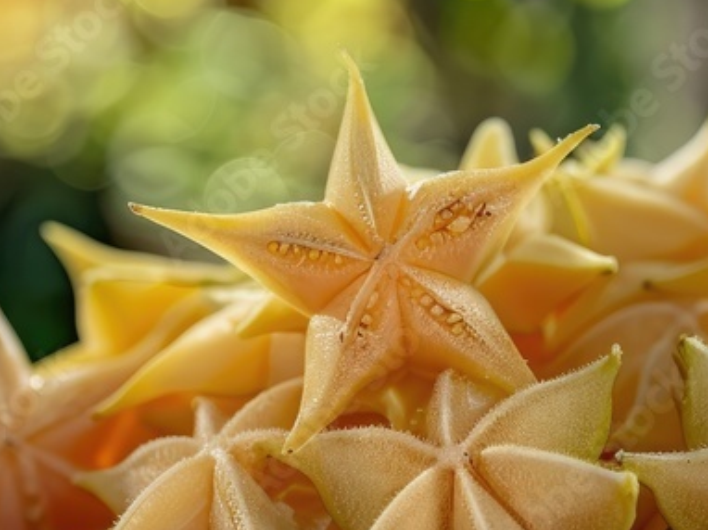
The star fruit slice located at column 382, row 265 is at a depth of 14.7 inches.
